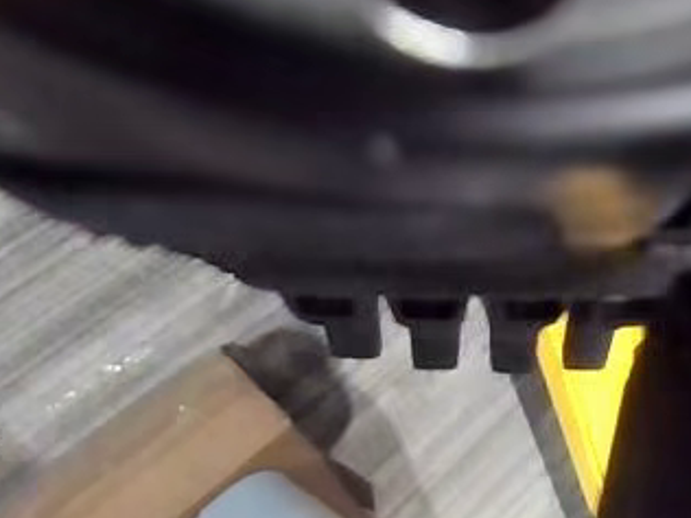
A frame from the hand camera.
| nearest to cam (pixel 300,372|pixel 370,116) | pixel 370,116 |
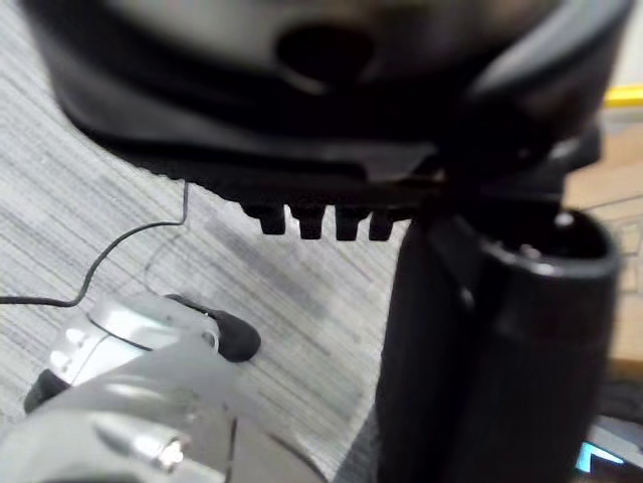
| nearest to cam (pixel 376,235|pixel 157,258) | pixel 376,235 |
